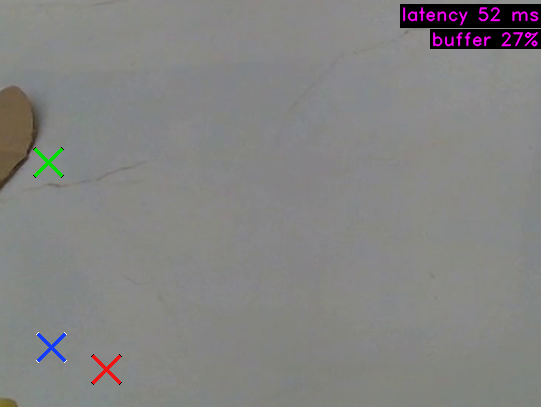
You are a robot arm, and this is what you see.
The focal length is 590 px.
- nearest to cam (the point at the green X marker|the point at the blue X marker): The point at the blue X marker
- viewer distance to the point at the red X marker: 21 cm
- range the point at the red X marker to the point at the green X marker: 13 cm
